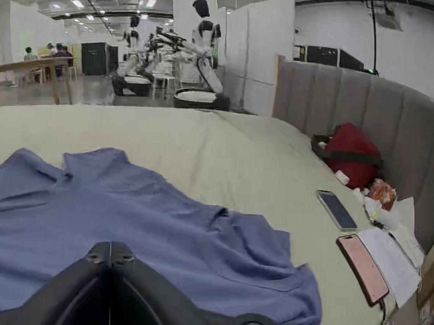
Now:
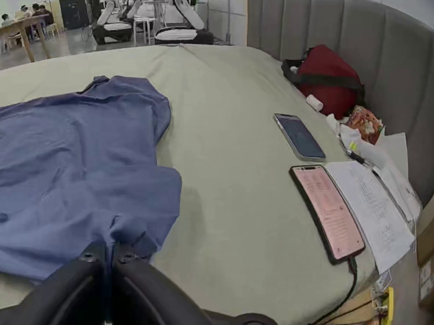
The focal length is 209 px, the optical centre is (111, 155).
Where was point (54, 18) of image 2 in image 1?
[74, 61]
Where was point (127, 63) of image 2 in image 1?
[172, 127]
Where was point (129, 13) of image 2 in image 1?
[147, 67]
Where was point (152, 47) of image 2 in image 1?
[186, 111]
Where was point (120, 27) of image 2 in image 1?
[140, 81]
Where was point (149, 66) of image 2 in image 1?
[197, 134]
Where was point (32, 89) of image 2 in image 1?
[81, 137]
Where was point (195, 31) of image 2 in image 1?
[214, 94]
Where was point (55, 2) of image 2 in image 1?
[77, 45]
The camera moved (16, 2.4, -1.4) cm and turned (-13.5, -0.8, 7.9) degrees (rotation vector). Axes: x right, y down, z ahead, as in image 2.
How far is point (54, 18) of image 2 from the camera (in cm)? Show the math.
In image 1: (74, 61)
Lens distortion: too large to triangulate
Estimated depth ≈ 600.6 cm
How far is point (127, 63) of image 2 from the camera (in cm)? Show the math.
In image 1: (172, 127)
Lens distortion: too large to triangulate
Estimated depth ≈ 72.7 cm
